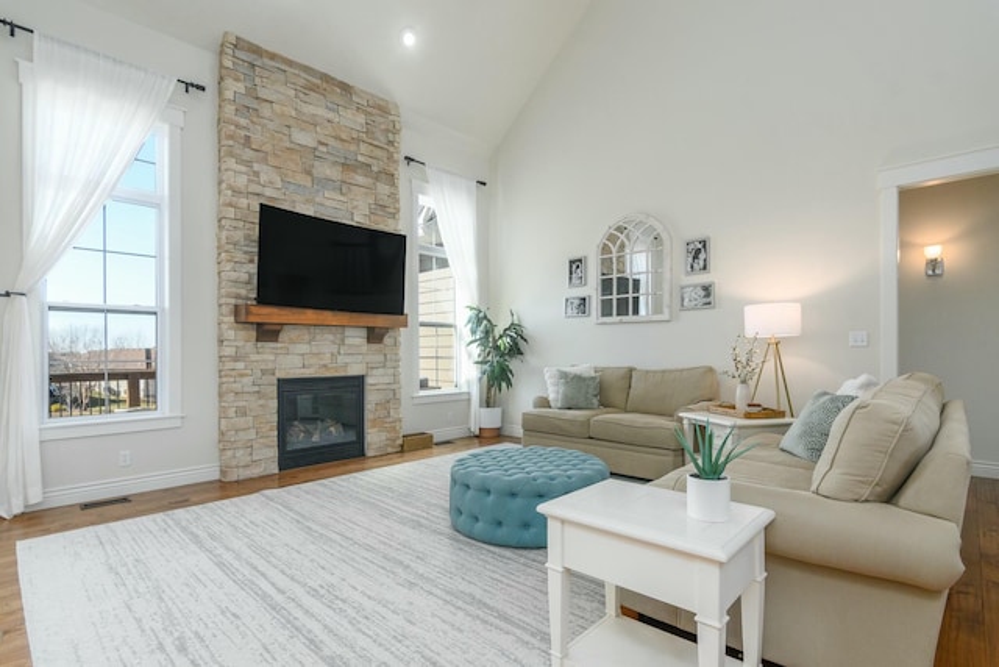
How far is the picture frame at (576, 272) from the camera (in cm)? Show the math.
Opposite edges: (577, 257), (577, 288)
Real span ≈ 35.4 cm
Span in pixels = 288 - 257 = 31 px
Focal length ≈ 510 px
Distance from the camera = focal length × real span / span in pixels = 510 × 35.4 / 31 = 582.4 cm
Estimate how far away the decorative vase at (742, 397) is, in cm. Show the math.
Opposite edges: (743, 382), (741, 417)
Real span ≈ 26.3 cm
Span in pixels = √((743 - 741)² + (417 - 382)²) = 35 px
Distance from the camera = focal length × real span / span in pixels = 510 × 26.3 / 35 = 383.2 cm
